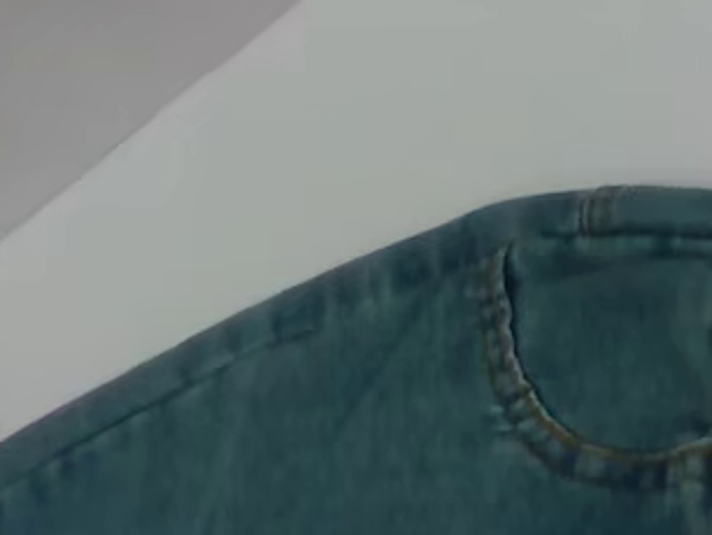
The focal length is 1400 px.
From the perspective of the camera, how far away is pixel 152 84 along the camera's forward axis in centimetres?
56.8

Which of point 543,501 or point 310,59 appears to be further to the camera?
point 310,59

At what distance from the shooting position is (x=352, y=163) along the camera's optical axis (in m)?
0.481

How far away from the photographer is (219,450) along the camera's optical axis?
478 mm

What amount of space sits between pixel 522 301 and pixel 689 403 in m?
0.072

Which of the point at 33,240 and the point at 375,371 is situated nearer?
the point at 375,371

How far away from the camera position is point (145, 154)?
58.4cm

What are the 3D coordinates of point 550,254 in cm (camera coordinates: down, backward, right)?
(-0.4, -38.9, 5.4)

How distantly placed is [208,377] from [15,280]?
171mm

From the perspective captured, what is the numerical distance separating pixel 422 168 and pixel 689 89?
0.102m

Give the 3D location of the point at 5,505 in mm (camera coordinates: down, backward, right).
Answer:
(95, -572, -139)

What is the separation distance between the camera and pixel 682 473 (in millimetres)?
329

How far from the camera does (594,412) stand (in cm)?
35.9

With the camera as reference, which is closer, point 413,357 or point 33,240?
point 413,357

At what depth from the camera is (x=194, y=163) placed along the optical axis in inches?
21.84

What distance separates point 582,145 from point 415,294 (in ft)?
0.224

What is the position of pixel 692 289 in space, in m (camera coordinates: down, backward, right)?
(0.005, -0.342, 0.083)

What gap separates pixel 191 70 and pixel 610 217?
0.237 m

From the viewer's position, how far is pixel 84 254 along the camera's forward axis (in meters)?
0.595

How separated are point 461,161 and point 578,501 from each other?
0.128m

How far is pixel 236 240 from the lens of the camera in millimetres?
517
